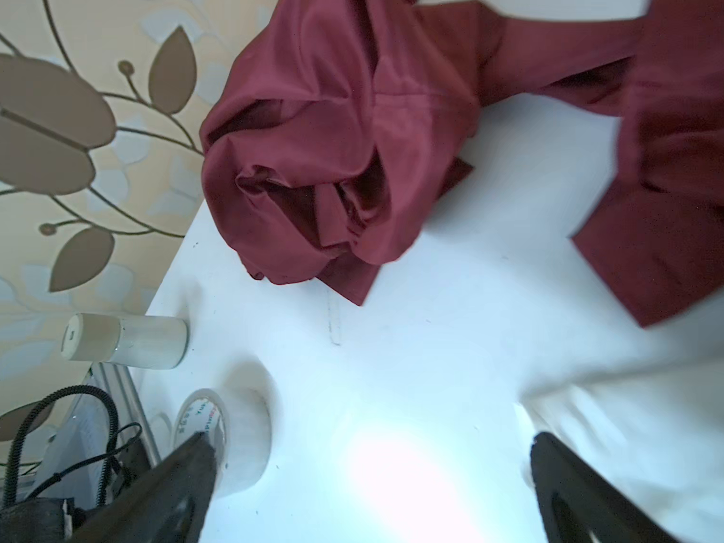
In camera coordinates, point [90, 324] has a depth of 363 mm.
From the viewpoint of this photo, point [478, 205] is 243 mm away.
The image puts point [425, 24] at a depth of 232 mm.
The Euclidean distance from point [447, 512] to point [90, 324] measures 399 mm.
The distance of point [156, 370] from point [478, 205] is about 450 mm.
